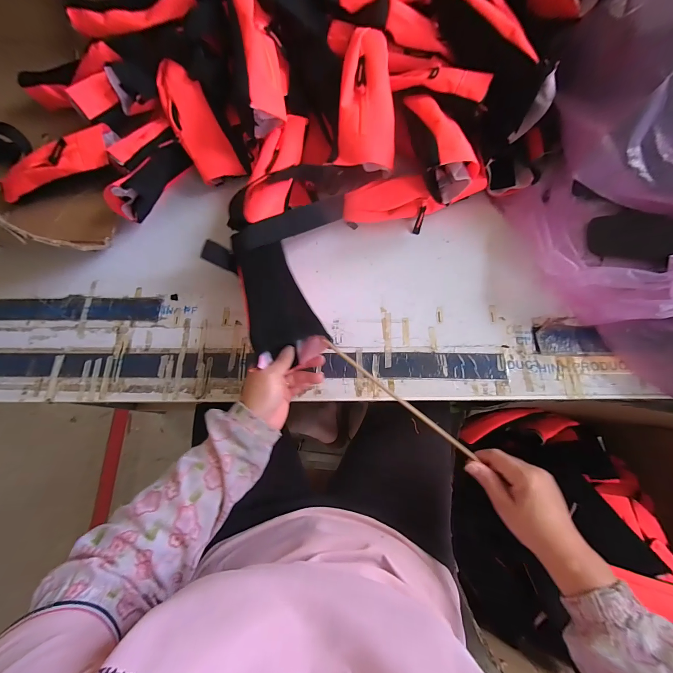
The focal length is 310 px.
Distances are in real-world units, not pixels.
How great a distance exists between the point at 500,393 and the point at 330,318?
279mm

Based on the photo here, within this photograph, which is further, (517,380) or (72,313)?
(72,313)

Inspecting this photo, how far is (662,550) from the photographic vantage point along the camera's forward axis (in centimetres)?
65.6

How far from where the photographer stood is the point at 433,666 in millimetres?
206

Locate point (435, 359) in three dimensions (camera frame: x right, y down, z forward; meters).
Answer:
(0.151, 0.036, 0.464)

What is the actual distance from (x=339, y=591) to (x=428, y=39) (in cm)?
74.3

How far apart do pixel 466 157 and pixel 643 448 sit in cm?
98.8

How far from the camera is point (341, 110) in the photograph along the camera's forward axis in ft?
1.503

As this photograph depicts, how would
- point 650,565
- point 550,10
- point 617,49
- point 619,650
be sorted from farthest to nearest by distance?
point 650,565
point 550,10
point 617,49
point 619,650

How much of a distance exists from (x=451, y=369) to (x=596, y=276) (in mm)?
224

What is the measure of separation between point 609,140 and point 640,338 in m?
0.270

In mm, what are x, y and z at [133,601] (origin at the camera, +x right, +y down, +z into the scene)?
(-179, 234, 270)

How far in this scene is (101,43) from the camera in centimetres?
52.4

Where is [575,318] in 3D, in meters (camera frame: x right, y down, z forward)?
(0.368, -0.028, 0.470)

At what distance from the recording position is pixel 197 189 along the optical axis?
1.825ft

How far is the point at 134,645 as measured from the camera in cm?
18.3

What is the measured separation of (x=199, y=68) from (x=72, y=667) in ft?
2.375

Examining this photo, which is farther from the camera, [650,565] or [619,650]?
[650,565]

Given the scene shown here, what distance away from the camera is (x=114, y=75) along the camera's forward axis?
1.671 ft

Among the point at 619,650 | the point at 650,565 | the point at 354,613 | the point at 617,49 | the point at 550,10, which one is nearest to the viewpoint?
the point at 354,613

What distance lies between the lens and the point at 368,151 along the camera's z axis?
45.7 centimetres

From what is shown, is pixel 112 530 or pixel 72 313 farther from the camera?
pixel 72 313

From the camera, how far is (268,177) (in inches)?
18.46
